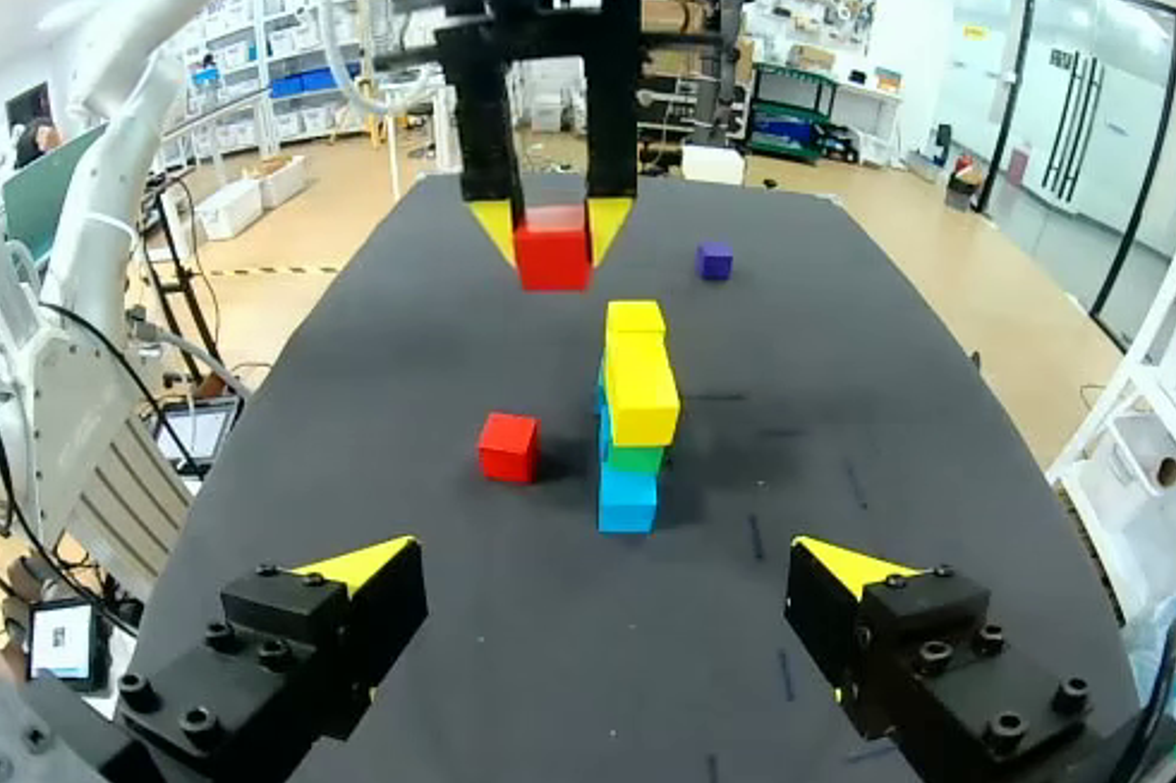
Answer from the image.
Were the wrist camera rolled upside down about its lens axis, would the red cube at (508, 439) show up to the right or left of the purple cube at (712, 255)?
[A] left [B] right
[B]
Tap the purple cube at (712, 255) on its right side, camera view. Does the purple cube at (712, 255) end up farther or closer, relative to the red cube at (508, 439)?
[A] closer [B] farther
[A]
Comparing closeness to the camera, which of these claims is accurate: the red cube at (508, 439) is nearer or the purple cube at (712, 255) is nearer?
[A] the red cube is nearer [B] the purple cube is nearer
[A]
